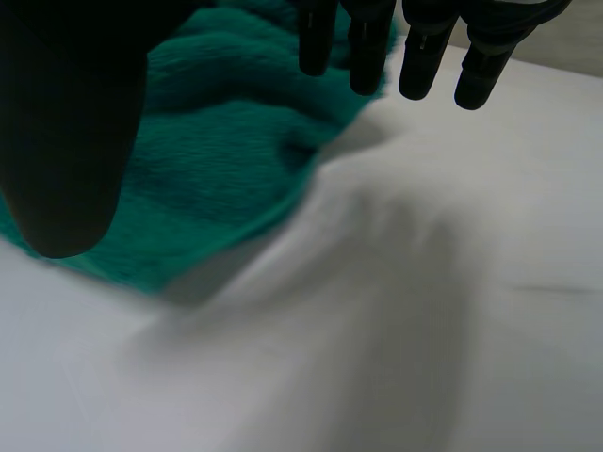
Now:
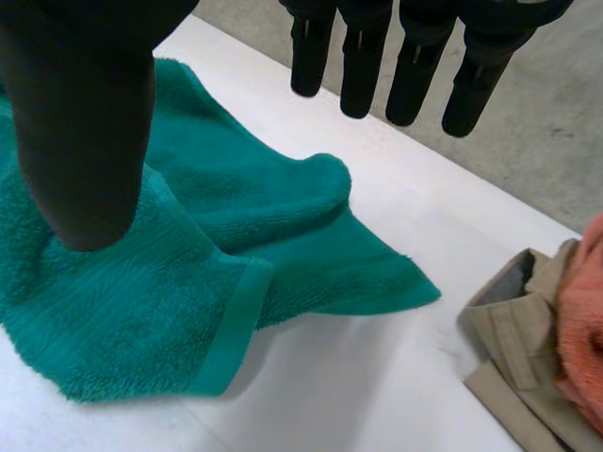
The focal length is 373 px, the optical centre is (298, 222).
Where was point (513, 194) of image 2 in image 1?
out of view
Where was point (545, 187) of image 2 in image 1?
out of view
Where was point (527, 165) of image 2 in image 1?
out of view
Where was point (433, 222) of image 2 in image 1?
out of view
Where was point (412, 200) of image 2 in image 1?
out of view
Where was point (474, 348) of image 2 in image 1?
out of view
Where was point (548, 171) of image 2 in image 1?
out of view
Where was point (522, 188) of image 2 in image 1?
out of view
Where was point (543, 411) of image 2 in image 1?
out of view
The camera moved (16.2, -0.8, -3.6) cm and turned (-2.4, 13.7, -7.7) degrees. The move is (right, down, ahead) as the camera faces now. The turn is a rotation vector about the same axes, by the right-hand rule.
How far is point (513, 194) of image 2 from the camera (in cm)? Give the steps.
In image 1: out of view, so can't triangulate
Depth: about 56.8 cm
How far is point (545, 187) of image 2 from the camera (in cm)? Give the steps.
In image 1: out of view, so can't triangulate
Depth: about 54.2 cm
